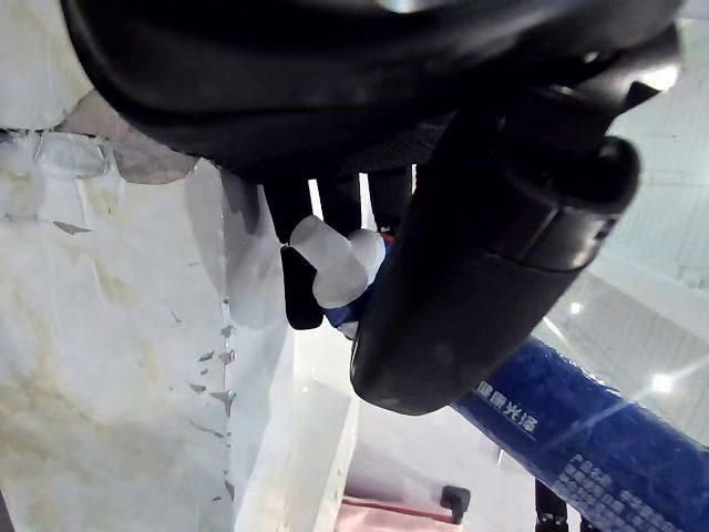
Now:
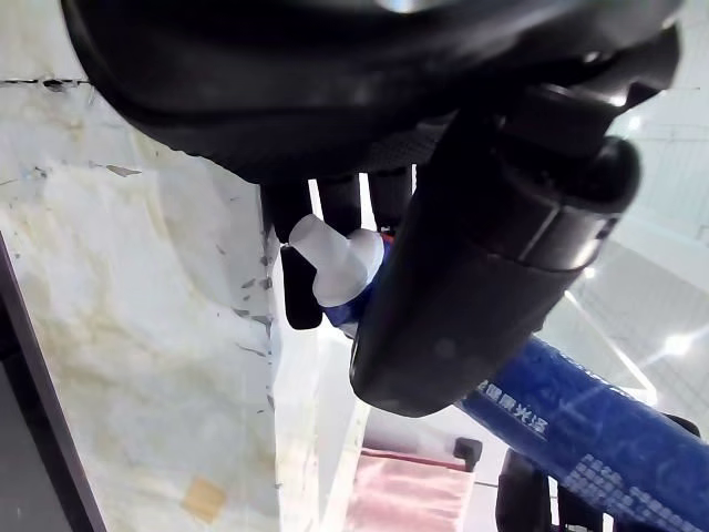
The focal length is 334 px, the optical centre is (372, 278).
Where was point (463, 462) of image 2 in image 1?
[450, 513]
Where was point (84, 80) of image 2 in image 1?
[33, 134]
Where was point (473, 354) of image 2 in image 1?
on the gripper
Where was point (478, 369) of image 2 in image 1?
on the gripper
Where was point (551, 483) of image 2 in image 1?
out of view
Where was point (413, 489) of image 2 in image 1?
out of view
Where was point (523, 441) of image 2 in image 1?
on the gripper
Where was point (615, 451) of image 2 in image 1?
on the gripper
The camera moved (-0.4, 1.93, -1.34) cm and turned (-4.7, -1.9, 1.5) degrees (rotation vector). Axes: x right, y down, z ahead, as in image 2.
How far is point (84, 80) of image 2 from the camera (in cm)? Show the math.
Match in image 1: (33, 134)
Lens distortion: small
Without the rotation = (33, 134) rotated by (4.7, 1.9, -1.5) degrees = (39, 115)
Disparity in x = 39 - 84 = -45 px
Pixels from centre = 39 - 372 = -333 px
Depth = (focal length × move right - pixels from centre × move ahead) / disparity = (334 × (-0.4) - (-333) × (-1.34)) / (-45) = (-133.6 - 446.22) / (-45) = -579.82 / (-45) = 12.9 cm
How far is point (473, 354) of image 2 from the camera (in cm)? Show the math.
Match in image 1: it moves with the camera, so can't triangulate
Depth ≈ 5.7 cm
